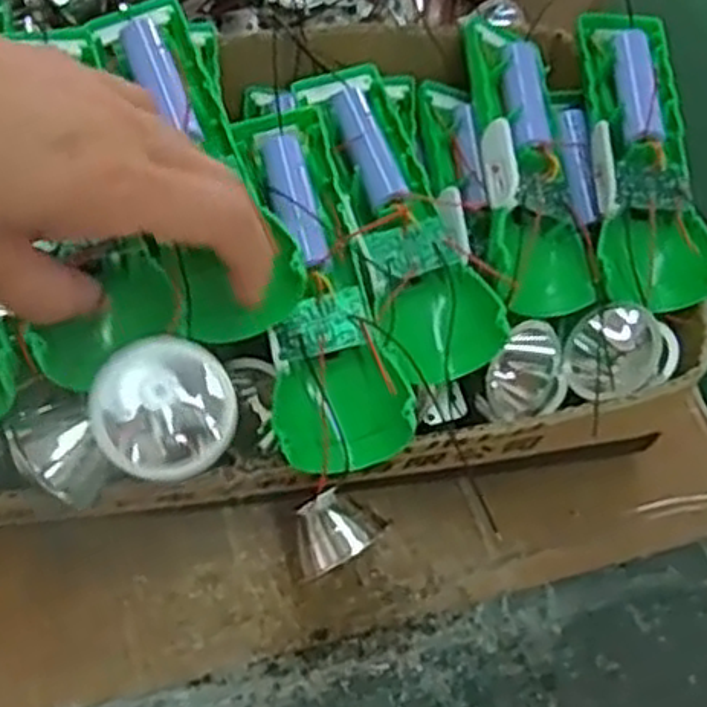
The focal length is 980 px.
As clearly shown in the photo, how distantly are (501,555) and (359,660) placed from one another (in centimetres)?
7.7

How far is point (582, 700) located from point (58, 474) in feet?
0.761

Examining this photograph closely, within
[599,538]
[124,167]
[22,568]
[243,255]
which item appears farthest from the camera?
[599,538]

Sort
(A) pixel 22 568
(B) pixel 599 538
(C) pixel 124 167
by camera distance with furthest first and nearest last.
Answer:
(B) pixel 599 538
(A) pixel 22 568
(C) pixel 124 167

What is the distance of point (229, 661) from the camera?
15.23 inches

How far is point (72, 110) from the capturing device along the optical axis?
263mm

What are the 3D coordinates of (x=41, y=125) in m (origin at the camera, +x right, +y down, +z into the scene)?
(-0.083, -0.060, 0.257)

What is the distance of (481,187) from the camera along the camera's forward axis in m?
0.446

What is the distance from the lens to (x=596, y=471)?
17.78 inches

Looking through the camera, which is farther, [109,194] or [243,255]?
[243,255]

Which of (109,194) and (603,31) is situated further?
(603,31)

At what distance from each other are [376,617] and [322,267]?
14.6 cm

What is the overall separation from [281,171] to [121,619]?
190 millimetres

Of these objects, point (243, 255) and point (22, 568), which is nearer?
point (243, 255)

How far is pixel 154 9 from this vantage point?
409 mm

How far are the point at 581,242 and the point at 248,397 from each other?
15.9cm

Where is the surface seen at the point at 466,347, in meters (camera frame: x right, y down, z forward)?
(0.045, -0.002, 0.396)

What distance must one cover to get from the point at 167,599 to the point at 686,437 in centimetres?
24.9

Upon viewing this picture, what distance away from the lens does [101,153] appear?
0.265 m

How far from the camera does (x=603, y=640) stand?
1.366 ft

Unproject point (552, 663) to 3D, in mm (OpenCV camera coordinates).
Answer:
(82, 129, 409)

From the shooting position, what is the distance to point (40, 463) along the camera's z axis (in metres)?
0.317

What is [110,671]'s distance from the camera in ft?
1.234
